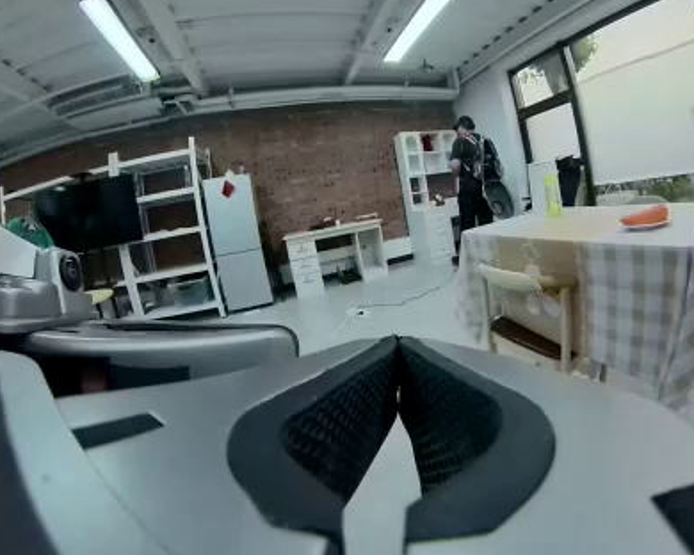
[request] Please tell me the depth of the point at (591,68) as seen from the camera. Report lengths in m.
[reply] 1.53
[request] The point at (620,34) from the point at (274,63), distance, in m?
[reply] 3.98
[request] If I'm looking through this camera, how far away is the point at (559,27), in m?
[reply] 1.46
